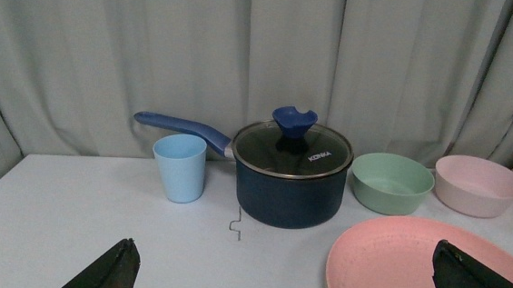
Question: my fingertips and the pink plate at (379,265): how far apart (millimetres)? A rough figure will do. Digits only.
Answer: 371

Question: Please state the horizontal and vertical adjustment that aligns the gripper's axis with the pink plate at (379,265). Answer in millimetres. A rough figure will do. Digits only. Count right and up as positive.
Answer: (150, -246)

